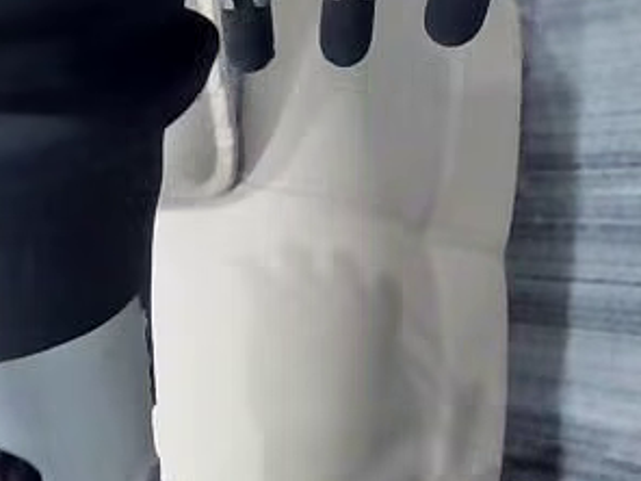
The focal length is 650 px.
The point at (503, 258) farther than the point at (406, 445) by, in cm? -> approx. 16.8 centimetres
Could you check if the point at (57, 319) is closer to the camera than 3 centimetres? Write 1 for yes and 0 for no. -> 0
Find the depth of the point at (137, 148). Use cm. -> approx. 6.0 centimetres
What distance separates the point at (100, 347) from the camera, in cm? -> approx. 6.9 centimetres
